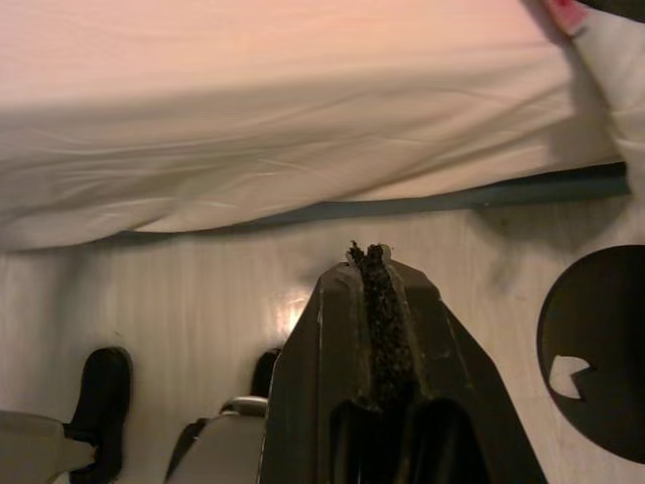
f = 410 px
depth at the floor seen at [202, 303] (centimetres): 64.5
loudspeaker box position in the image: Loudspeaker box not found
